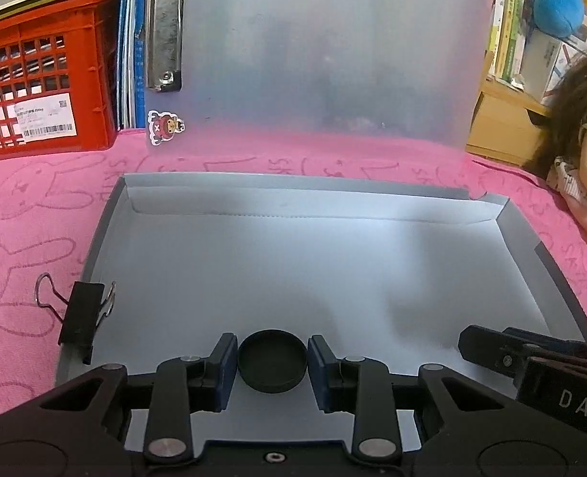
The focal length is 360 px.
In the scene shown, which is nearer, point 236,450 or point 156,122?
point 236,450

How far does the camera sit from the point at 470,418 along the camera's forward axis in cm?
6.3

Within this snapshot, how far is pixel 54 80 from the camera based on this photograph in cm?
23.1

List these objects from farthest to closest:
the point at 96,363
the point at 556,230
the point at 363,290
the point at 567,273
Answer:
the point at 556,230 > the point at 567,273 > the point at 363,290 > the point at 96,363

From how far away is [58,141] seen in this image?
268 millimetres

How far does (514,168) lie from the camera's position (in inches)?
14.77

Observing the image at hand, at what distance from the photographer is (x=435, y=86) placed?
1.030 feet

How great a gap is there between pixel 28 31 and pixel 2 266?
0.614 ft

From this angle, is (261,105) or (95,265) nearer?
(95,265)

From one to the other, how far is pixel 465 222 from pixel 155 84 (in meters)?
0.266

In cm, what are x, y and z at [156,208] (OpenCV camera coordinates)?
(-8.8, -2.0, 21.8)

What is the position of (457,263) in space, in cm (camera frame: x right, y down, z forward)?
(11.6, 1.6, 23.4)

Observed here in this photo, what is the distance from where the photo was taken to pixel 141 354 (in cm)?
15.1

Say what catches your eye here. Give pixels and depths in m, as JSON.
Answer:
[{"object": "black binder clip", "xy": [81, 313], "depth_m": 0.131}, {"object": "round black cap", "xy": [272, 361], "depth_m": 0.160}, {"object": "red crate", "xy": [6, 94], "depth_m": 0.223}, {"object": "shallow grey cardboard tray", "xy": [530, 253], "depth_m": 0.235}, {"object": "translucent clipboard", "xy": [314, 41], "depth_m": 0.273}]

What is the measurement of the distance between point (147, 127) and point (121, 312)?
0.164 metres

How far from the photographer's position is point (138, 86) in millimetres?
278

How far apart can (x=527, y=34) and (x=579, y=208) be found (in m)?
0.236

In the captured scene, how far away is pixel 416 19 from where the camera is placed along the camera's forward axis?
0.885 feet
